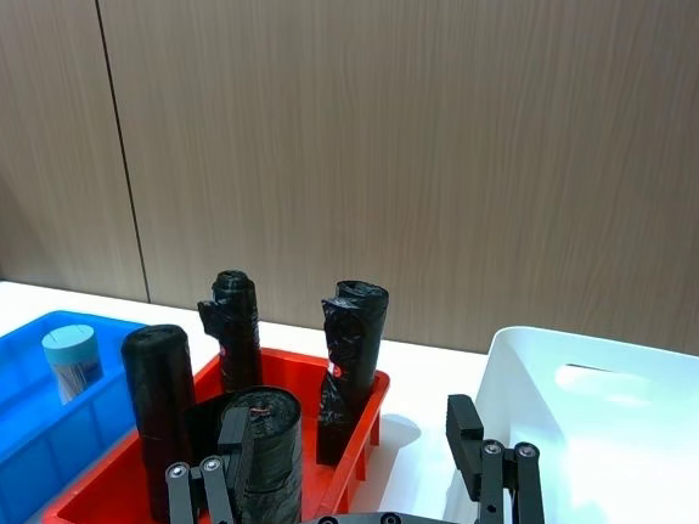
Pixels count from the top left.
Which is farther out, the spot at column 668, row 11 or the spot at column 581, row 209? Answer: the spot at column 581, row 209
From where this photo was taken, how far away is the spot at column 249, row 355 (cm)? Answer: 45.0 centimetres
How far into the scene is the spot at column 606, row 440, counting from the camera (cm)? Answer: 44.4 centimetres
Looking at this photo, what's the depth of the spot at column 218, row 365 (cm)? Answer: 46.8 centimetres
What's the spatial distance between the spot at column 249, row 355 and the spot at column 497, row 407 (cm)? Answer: 23.7 centimetres
